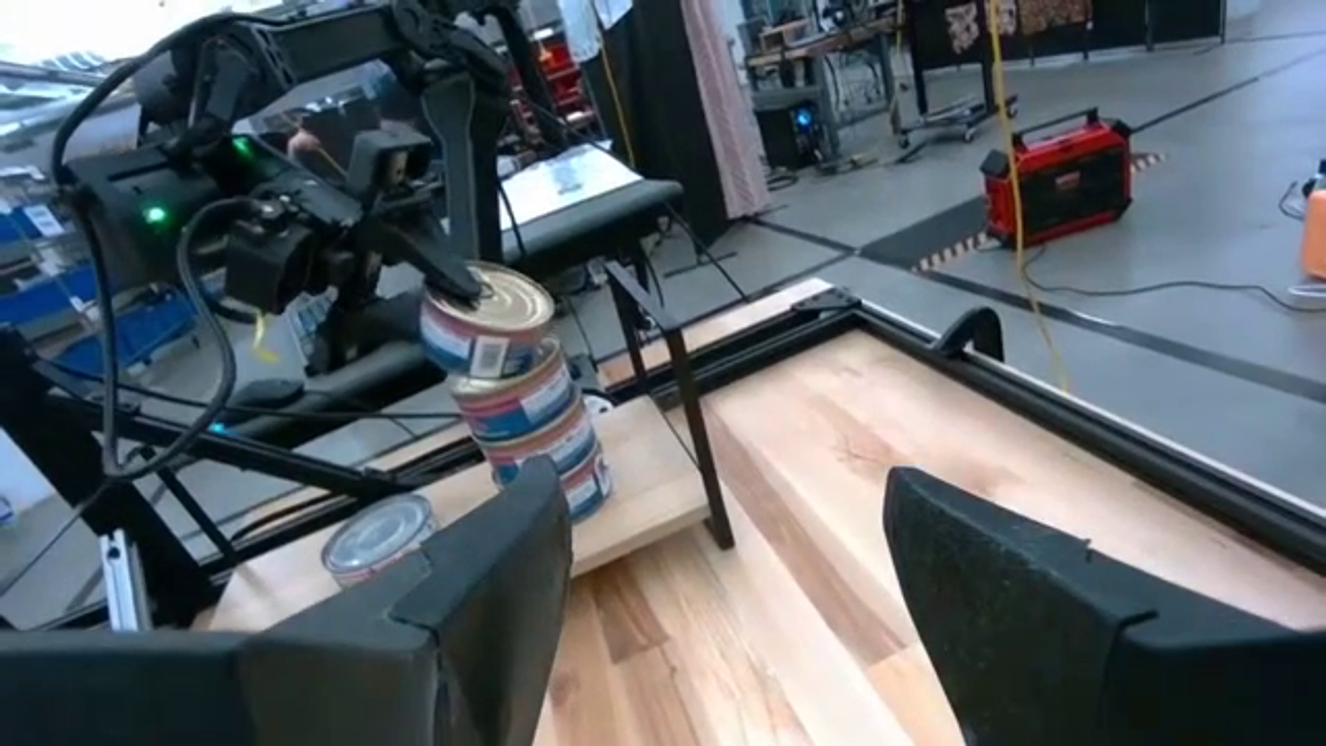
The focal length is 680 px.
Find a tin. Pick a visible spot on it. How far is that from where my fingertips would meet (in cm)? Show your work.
Where the fingertips would meet: pixel (737, 493), depth: about 10.9 cm
Tin: pixel (481, 338), depth: about 42.4 cm
Forward = object depth - fingertip depth = 42.4 - 10.9 = 31.5 cm
Right of the fingertips: about -13.1 cm
Down from the fingertips: about -4.4 cm
Distance = sqrt(forward^2 + right^2 + down^2) = sqrt(31.5^2 + (-13.1)^2 + (-4.4)^2) = 34.4 cm
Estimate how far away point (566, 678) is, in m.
0.434
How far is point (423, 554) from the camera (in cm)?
7.3
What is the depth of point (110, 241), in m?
0.395
